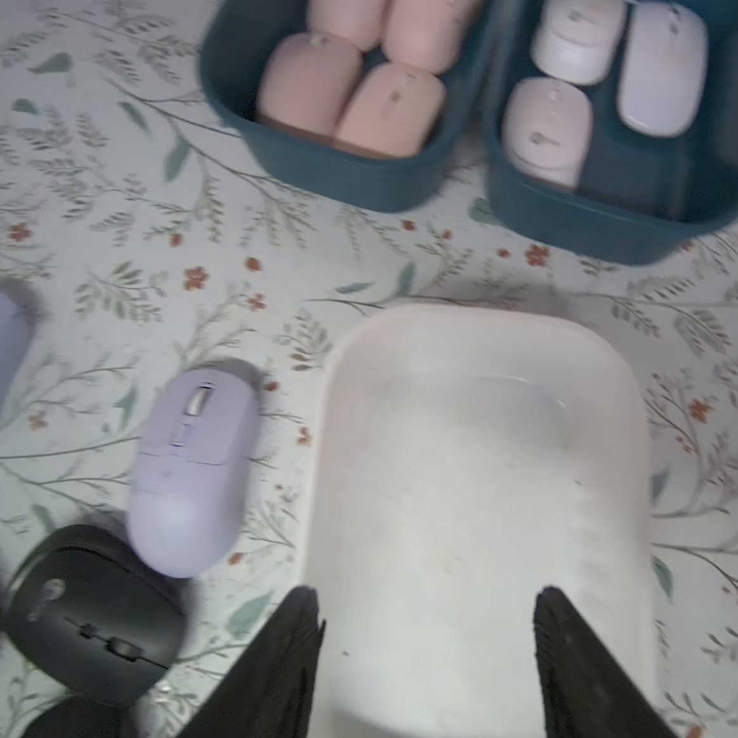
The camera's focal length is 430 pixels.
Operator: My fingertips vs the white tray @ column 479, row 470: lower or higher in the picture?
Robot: Lower
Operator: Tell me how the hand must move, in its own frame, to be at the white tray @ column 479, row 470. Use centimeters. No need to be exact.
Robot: 3 centimeters right, 8 centimeters down, 15 centimeters forward
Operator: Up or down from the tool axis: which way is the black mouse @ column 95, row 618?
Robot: Down
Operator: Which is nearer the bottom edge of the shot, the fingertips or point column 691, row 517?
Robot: The fingertips
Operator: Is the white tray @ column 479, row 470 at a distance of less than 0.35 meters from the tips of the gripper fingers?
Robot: Yes
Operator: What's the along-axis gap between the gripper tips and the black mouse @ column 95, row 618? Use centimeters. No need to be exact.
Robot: ~8 centimeters
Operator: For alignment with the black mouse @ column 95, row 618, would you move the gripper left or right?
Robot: Left
